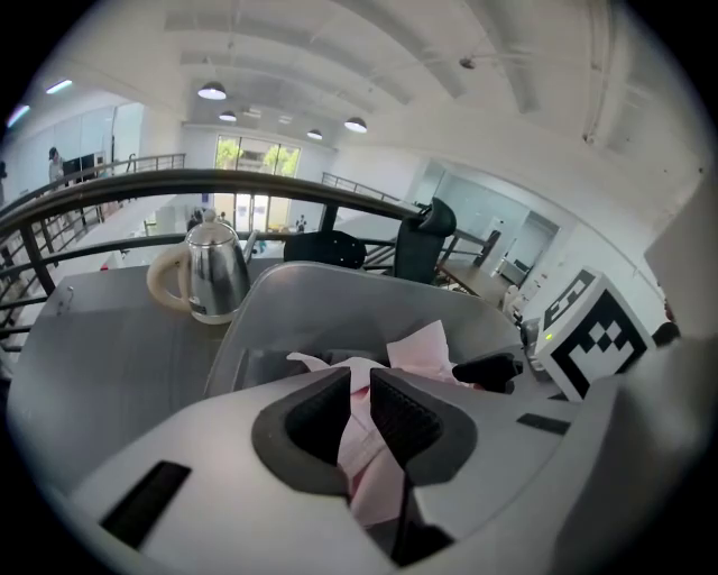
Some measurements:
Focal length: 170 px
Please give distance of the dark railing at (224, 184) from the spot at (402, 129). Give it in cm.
483 cm

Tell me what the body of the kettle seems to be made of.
Shiny metal, likely stainless steel

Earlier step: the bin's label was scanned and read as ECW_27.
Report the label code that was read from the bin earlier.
The bin's label was read as ECW_27.

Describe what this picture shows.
A gripper reaches over a grey bin holding pink paper-like material, with a kettle on a grey table beside it and a bright, open indoor space with railings beyond.

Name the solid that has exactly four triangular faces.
A tetrahedron

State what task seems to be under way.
The gripper seems to be picking up or dropping pink paper-like material at a grey bin.

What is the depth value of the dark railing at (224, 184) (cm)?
40 cm

